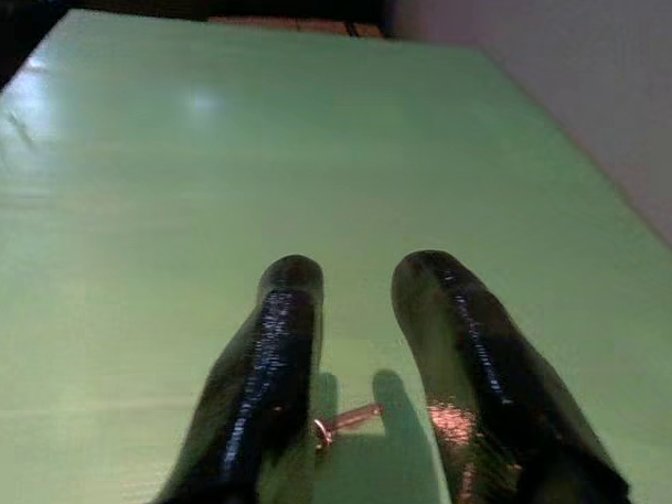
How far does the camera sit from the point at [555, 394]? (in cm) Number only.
6.3
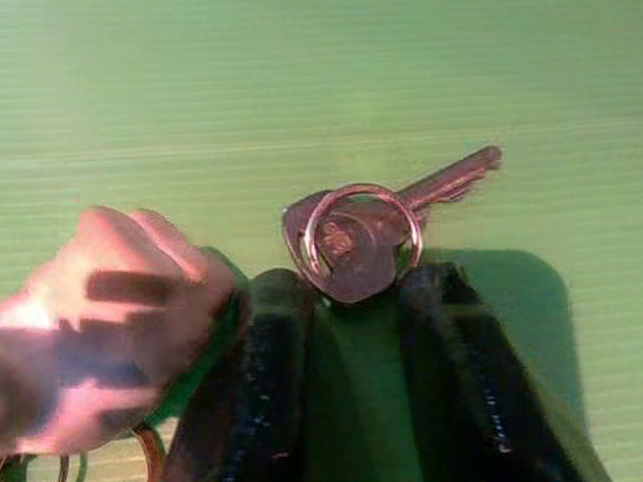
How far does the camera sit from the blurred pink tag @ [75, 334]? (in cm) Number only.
7.9
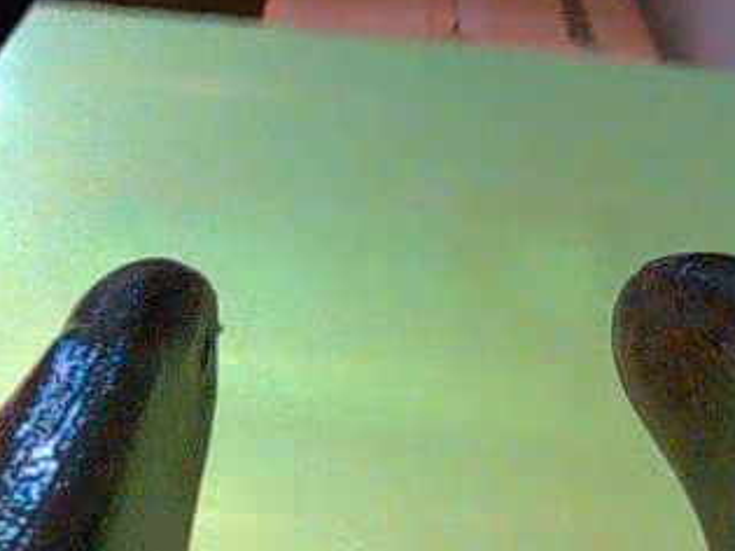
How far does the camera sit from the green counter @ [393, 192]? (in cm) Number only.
45.1
